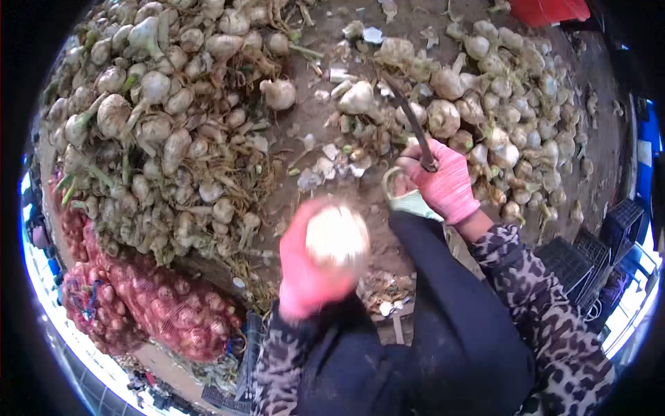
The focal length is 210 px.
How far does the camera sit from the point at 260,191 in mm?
421

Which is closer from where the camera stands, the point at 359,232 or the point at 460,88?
the point at 359,232

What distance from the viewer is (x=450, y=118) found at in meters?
0.310

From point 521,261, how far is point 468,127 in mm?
279

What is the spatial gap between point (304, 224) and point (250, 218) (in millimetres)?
284

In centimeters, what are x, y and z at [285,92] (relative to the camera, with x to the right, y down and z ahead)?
(-9.9, -18.8, 31.1)

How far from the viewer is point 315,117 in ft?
1.210

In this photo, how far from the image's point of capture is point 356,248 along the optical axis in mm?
177

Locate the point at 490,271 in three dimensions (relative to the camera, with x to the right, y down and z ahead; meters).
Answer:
(0.192, 0.088, 0.222)

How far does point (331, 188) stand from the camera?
42.5 centimetres

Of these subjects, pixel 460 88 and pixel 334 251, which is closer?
pixel 334 251

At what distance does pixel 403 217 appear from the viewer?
10.91 inches

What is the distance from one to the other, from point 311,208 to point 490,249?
21.5 centimetres

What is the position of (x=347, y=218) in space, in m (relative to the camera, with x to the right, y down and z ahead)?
(0.002, 0.012, 0.188)

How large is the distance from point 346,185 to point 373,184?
55mm

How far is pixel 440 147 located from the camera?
225mm

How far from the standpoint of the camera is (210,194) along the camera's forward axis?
1.299 ft

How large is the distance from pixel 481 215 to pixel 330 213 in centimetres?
18.5

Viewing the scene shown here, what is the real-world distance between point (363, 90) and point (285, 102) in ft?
0.434

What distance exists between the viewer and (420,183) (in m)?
0.243
